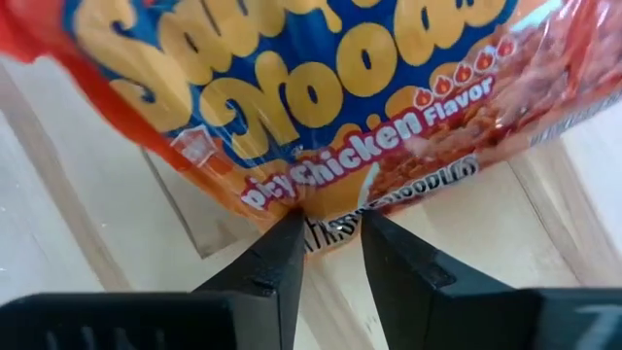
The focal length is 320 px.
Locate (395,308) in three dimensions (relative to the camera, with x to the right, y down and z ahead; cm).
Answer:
(2.2, 3.4, 7.9)

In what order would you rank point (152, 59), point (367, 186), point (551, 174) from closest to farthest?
point (152, 59) → point (367, 186) → point (551, 174)

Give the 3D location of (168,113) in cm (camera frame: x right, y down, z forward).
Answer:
(-3.4, -1.5, 7.5)

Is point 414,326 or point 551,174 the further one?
point 551,174

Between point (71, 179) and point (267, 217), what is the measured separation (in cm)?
9.0

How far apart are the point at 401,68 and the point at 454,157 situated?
0.105 feet

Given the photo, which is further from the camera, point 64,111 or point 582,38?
point 64,111

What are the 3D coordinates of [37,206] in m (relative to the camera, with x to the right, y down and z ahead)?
(-0.112, 0.013, 0.130)

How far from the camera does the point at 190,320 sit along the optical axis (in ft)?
0.111

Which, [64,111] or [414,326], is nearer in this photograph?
[414,326]

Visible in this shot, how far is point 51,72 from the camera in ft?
0.414

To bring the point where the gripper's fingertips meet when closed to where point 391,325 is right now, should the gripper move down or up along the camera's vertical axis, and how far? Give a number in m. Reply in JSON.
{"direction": "down", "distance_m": 0.021}

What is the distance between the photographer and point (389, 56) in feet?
0.234

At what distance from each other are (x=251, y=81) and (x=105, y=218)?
9.7 cm

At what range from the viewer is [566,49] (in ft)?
0.255

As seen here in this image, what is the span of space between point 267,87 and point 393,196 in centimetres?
5.0

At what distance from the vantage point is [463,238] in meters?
0.121

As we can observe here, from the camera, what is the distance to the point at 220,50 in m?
0.070

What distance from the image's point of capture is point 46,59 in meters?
0.126

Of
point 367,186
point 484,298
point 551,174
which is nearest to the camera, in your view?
point 484,298

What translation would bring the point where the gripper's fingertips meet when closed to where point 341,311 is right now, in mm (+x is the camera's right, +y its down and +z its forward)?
(2, 36, 16)

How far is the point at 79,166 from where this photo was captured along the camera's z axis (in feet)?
0.419

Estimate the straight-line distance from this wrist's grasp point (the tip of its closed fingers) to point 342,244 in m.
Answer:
0.008

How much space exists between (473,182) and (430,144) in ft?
0.156

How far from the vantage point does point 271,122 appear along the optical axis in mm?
80

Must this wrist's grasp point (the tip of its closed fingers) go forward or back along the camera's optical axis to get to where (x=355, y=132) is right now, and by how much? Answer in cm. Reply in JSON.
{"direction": "back", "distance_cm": 2.8}

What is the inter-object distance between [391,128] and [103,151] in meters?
0.114
